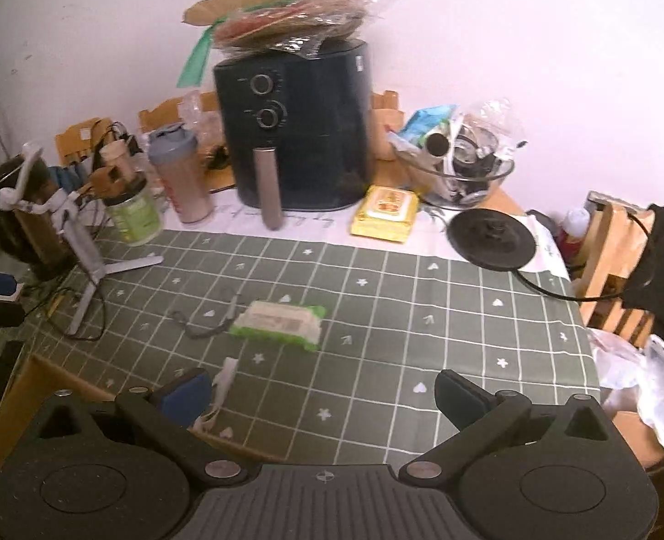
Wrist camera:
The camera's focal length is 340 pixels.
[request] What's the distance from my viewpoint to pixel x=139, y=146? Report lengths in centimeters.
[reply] approx. 90.1 centimeters
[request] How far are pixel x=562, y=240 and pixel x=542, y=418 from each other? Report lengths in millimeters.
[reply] approx. 819 millimeters
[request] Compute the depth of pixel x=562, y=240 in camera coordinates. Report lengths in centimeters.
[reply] approx. 70.4 centimeters
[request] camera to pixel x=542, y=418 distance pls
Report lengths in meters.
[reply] approx. 0.074 meters
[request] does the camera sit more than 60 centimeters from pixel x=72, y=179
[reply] yes
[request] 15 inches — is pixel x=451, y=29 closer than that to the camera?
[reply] no
